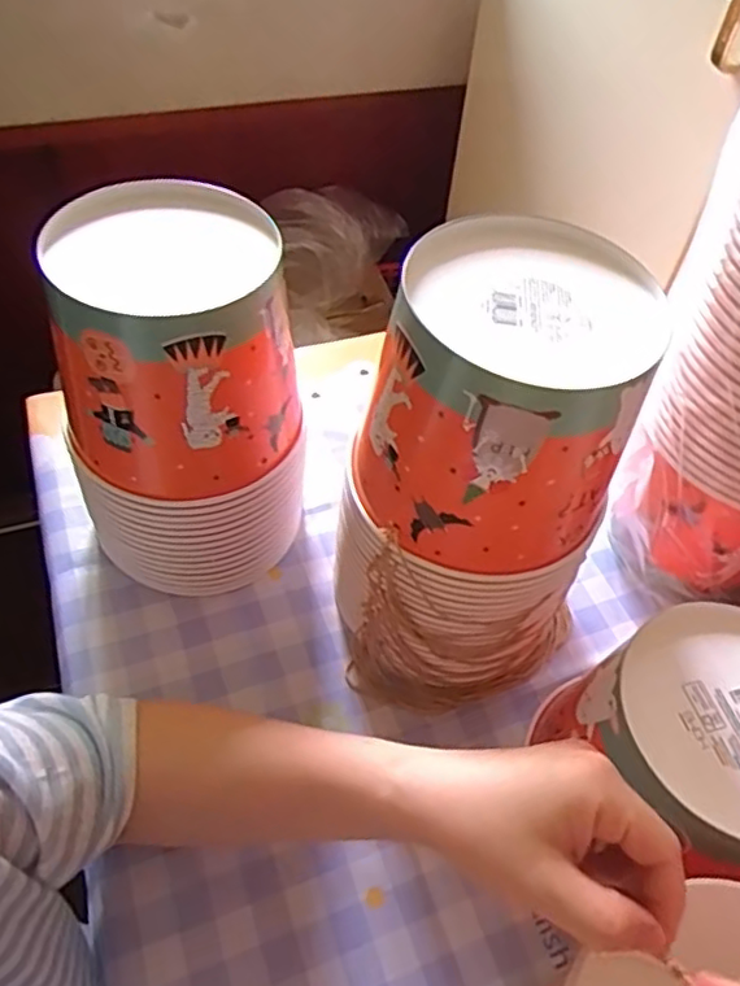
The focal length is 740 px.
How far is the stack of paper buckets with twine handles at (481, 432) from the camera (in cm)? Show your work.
Opposite edges: (557, 221), (423, 706)
True size ≈ 30.8 cm
Size in the image = √((557 − 423)² + (706 − 221)²) = 503 px
Depth = focal length × true size ÷ size in the image = 740 × 30.8 ÷ 503 = 45.3 cm
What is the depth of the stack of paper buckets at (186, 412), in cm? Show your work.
Opposite edges: (146, 180), (216, 594)
True size ≈ 27.6 cm
Size in the image = √((216 − 146)² + (594 − 180)²) = 420 px
Depth = focal length × true size ÷ size in the image = 740 × 27.6 ÷ 420 = 48.6 cm
